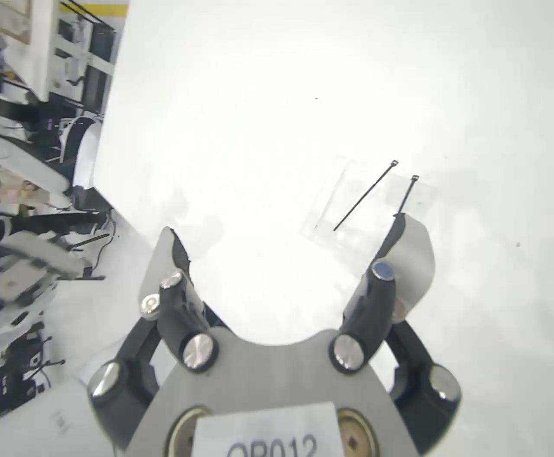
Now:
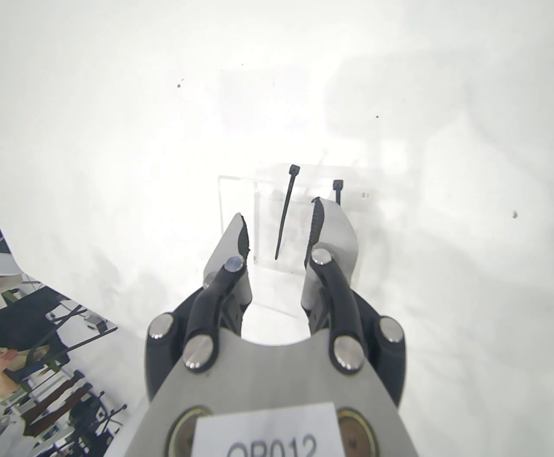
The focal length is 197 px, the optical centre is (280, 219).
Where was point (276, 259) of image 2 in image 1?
[336, 234]
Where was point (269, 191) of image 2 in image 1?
[351, 182]
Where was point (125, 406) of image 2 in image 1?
[63, 361]
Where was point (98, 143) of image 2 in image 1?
[233, 113]
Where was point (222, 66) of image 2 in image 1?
[354, 98]
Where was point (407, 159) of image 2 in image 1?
[456, 188]
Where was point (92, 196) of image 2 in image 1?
[203, 146]
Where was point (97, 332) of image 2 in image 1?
[81, 275]
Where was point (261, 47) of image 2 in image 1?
[386, 96]
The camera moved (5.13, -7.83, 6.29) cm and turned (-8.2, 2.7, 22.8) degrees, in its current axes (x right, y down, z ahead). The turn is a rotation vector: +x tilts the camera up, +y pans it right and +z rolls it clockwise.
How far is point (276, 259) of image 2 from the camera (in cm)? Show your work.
Same point in image 1: (336, 234)
Lens distortion: small
Without the rotation = (336, 234) rotated by (8.2, -2.7, -22.8) degrees = (323, 186)
Disparity in y = 186 − 259 = -73 px
Pixels from centre = 186 − 219 = -33 px
Depth = (focal length × move down − pixels from centre × move ahead) ÷ disparity = (197 × (-7.83) − (-33) × 6.29) ÷ (-73) = (-1542.51 − (-207.57)) ÷ (-73) = -1334.94 ÷ (-73) = 18.3 cm
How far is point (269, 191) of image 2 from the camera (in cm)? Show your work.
Same point in image 1: (351, 182)
Lens distortion: small
Without the rotation = (351, 182) rotated by (8.2, -2.7, -22.8) degrees = (318, 129)
Disparity in y = 129 − 191 = -62 px
Pixels from centre = 129 − 219 = -90 px
Depth = (focal length × move down − pixels from centre × move ahead) ÷ disparity = (197 × (-7.83) − (-90) × 6.29) ÷ (-62) = (-1542.51 − (-566.1)) ÷ (-62) = -976.41 ÷ (-62) = 15.7 cm
